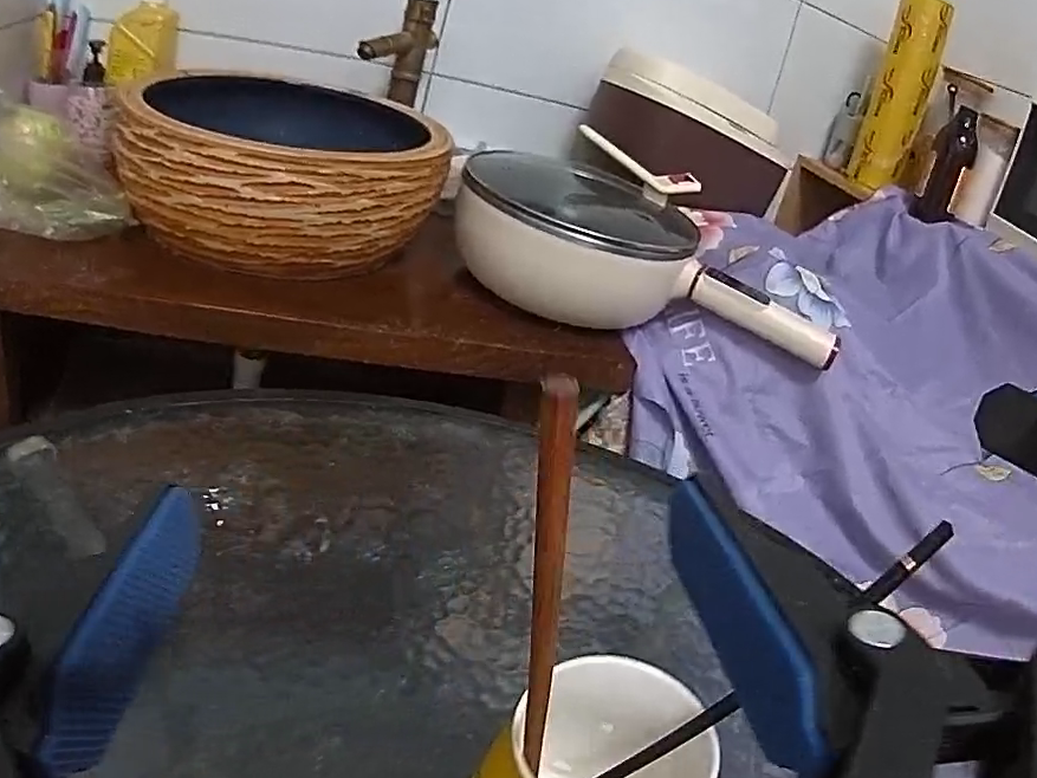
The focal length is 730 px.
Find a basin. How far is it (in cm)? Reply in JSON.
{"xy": [248, 173], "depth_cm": 63.1}
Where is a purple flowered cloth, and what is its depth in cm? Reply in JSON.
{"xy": [860, 455], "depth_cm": 67.0}
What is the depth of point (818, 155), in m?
1.21
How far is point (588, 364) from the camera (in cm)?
73.7
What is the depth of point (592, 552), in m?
0.47
